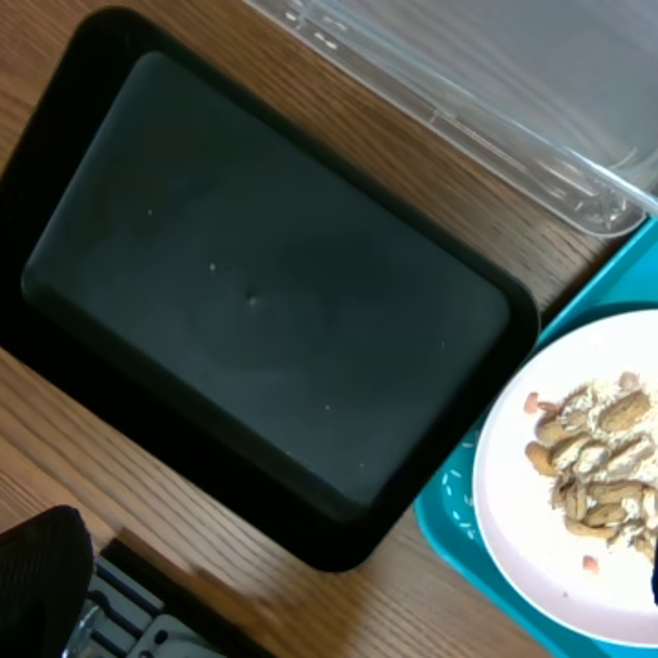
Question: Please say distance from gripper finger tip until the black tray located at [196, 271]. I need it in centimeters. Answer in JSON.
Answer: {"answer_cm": 27.0}

